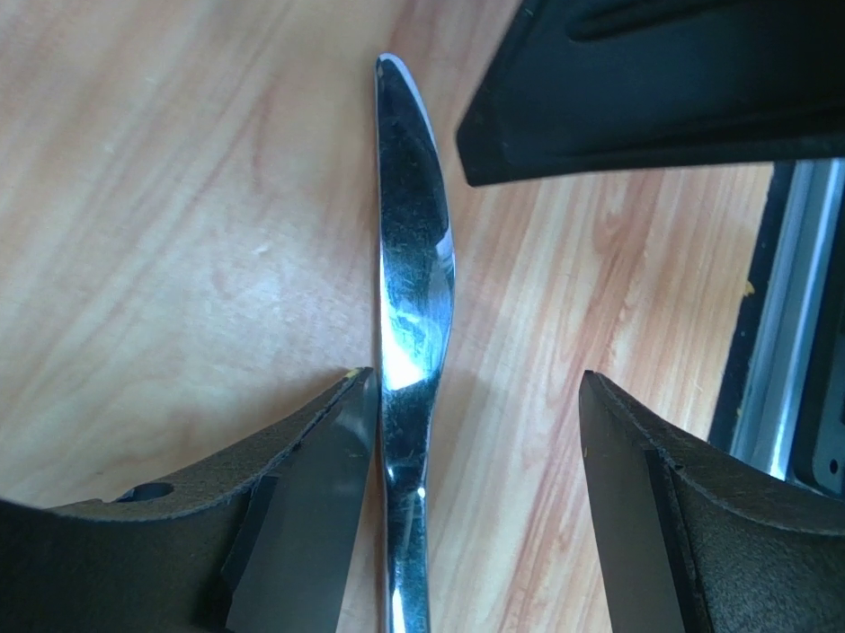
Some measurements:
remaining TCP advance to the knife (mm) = 24
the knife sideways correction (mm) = left by 17
